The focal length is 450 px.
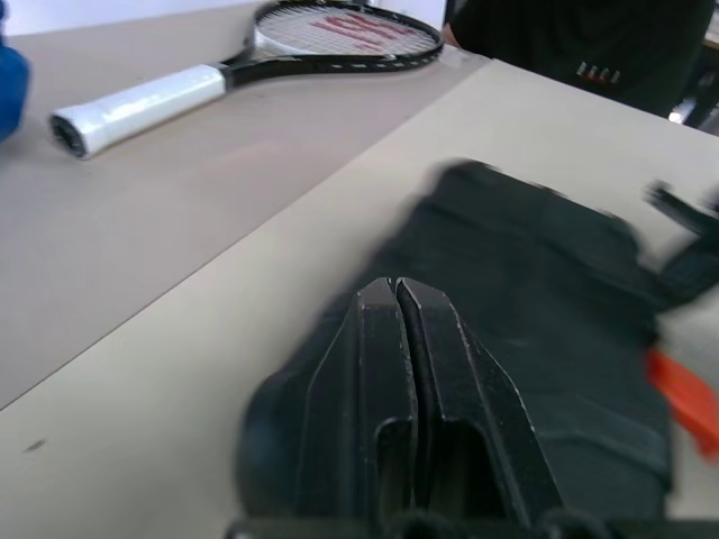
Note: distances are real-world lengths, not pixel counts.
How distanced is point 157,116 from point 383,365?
0.317 m

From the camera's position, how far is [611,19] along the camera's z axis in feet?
2.687

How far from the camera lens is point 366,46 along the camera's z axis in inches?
22.07

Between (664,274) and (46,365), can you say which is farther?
(664,274)

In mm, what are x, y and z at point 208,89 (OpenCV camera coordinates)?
(-123, -149, 358)

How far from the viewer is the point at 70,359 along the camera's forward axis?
0.598 feet

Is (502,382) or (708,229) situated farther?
(708,229)

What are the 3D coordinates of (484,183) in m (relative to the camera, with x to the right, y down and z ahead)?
(0.076, -0.053, 0.267)

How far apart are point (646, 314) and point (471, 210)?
0.103m

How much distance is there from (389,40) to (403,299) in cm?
61.8

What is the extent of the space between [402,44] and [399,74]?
104mm

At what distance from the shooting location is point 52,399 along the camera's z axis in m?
0.171

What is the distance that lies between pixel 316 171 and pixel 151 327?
0.560ft

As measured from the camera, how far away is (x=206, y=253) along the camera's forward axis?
9.25 inches

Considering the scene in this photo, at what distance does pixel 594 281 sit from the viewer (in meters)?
0.226

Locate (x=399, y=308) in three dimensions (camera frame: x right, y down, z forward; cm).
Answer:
(0.7, 0.6, 7.8)

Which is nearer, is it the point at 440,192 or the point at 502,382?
the point at 502,382

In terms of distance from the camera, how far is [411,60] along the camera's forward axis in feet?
1.770

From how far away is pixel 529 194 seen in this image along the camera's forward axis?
10.57 inches

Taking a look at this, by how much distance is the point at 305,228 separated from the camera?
265 mm

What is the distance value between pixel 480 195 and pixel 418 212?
1.70 inches

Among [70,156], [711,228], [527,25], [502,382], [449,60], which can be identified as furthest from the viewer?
[527,25]

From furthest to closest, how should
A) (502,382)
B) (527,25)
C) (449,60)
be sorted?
(527,25) > (449,60) > (502,382)
